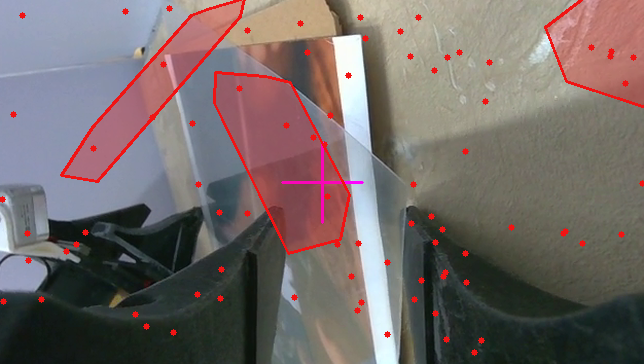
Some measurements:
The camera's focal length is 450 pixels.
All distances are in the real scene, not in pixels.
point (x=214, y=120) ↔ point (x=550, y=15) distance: 26.1 cm
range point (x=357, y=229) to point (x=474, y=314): 10.9 cm
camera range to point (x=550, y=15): 8.4 cm
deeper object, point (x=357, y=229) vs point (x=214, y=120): Point (x=214, y=120)
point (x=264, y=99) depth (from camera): 21.9 cm
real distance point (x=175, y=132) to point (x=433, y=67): 40.6 cm
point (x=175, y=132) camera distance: 47.7 cm
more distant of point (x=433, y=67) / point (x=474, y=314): Point (x=433, y=67)
